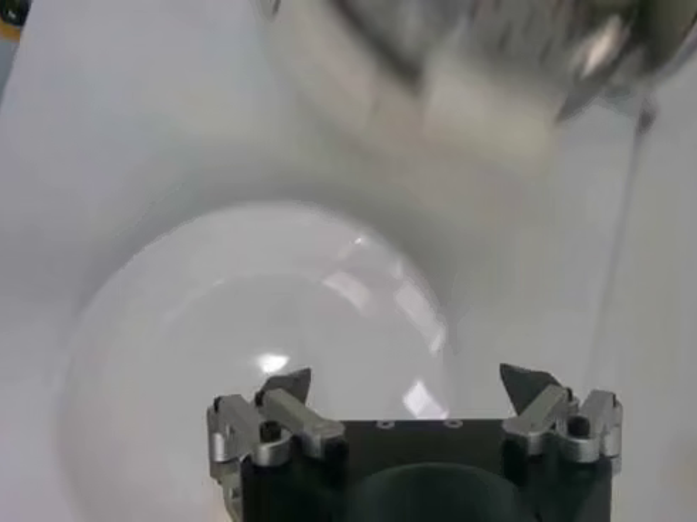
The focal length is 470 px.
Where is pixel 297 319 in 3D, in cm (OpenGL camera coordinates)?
(-4.3, -5.1, -40.6)

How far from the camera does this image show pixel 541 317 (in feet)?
1.628

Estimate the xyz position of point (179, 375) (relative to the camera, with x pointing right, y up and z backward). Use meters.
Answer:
(-0.133, -0.090, -0.379)

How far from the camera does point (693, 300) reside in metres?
0.471

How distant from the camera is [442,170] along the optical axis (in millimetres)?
456

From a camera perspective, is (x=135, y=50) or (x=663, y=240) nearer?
(x=135, y=50)

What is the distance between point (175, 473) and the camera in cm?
37.9

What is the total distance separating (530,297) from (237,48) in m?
0.371

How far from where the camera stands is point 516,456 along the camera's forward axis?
145mm

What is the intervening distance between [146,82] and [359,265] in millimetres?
221

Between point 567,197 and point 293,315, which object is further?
point 567,197

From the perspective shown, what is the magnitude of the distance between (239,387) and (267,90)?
25.0cm

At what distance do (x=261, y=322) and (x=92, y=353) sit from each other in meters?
0.124

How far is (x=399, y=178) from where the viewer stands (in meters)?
0.441

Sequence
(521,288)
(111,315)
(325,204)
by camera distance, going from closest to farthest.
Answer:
(111,315)
(325,204)
(521,288)

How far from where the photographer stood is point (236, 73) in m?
0.395

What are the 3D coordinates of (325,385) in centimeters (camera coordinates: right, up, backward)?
(-1.9, -11.0, -41.5)

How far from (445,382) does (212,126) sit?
30.7 centimetres

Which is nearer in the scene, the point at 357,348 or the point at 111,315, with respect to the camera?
the point at 111,315

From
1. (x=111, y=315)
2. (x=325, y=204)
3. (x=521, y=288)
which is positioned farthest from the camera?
(x=521, y=288)

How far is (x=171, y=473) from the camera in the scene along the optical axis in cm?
37.8

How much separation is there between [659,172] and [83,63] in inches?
22.48

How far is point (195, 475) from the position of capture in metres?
0.383
